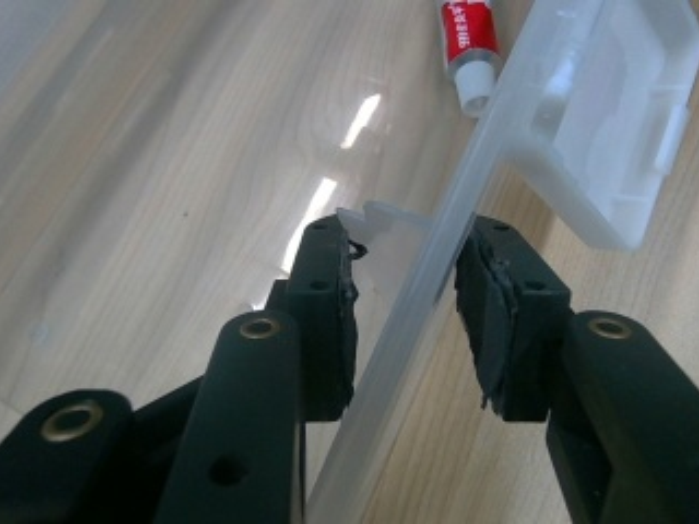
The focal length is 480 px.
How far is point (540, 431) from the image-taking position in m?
0.149

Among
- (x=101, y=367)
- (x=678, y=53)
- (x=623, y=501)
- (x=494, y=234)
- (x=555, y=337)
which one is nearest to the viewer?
(x=623, y=501)

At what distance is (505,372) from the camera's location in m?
0.081

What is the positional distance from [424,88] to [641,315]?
122 mm

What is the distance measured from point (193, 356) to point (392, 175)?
0.339 ft

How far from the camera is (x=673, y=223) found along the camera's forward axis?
16.1cm

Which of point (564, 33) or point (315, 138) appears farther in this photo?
point (315, 138)

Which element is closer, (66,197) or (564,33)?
(564,33)

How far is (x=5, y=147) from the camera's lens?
23.2 centimetres

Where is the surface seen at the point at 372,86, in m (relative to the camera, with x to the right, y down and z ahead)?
(0.010, -0.076, 0.205)

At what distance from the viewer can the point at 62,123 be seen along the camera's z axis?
23.1cm

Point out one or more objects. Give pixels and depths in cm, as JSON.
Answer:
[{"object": "tube", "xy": [468, 38], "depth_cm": 17.6}, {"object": "white latch", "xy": [630, 121], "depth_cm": 11.7}]

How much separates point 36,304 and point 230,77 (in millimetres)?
129

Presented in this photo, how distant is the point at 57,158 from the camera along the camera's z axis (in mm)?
224

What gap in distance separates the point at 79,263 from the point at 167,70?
0.325ft

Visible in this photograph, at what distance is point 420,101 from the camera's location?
198 mm

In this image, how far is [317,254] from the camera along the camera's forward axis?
94 mm

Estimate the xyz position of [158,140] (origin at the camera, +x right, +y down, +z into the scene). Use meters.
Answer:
(-0.085, -0.055, 0.216)
